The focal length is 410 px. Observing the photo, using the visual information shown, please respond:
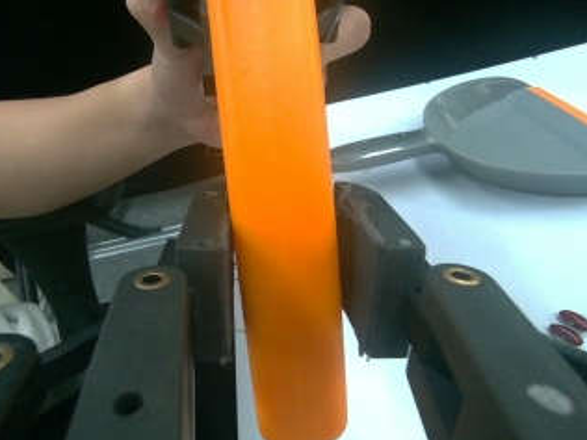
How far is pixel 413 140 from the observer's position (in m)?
0.359

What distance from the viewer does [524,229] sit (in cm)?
30.3

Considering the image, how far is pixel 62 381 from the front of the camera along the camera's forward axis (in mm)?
63

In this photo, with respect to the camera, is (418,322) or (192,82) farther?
(192,82)

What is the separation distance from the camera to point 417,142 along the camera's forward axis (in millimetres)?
356

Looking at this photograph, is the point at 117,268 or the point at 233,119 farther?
the point at 117,268

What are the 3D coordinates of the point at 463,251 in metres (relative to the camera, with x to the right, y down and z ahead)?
(0.118, 0.022, 0.296)

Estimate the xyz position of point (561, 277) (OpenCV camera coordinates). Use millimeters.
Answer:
(167, 36, 269)

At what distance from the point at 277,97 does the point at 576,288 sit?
25.9 cm

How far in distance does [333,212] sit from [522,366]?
46mm

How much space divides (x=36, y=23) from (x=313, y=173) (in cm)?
108.9

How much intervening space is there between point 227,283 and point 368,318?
0.094 ft

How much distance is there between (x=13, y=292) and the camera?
1.199 m

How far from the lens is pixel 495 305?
0.067 metres

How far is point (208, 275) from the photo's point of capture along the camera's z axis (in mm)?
75

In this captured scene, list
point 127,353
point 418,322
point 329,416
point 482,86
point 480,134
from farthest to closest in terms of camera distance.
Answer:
point 482,86 > point 480,134 > point 329,416 > point 418,322 > point 127,353

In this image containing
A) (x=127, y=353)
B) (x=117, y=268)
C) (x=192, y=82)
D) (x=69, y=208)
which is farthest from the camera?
(x=117, y=268)

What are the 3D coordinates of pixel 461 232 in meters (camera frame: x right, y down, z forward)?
(0.123, 0.010, 0.311)

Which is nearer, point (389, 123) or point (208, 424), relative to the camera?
point (208, 424)

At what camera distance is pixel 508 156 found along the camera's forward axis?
36.4 centimetres

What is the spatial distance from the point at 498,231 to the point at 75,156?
0.317 meters

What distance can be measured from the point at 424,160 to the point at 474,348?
0.348m

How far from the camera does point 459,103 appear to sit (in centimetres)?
41.8
